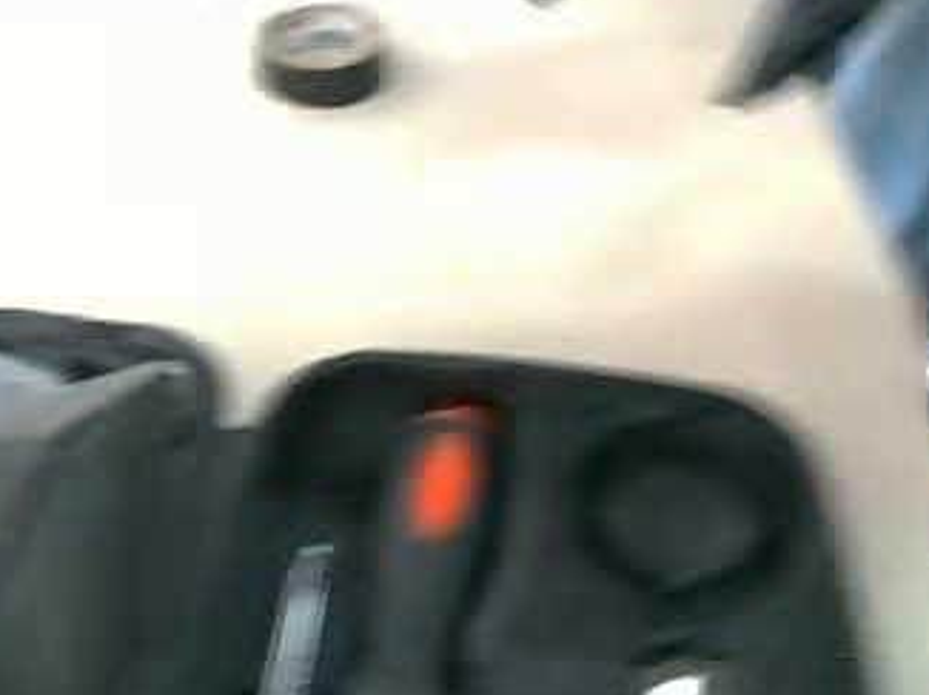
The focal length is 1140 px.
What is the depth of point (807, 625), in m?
0.248
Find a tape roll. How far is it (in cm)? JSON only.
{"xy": [314, 52], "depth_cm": 44.2}
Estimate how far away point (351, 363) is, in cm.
29.4
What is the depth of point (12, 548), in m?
0.071
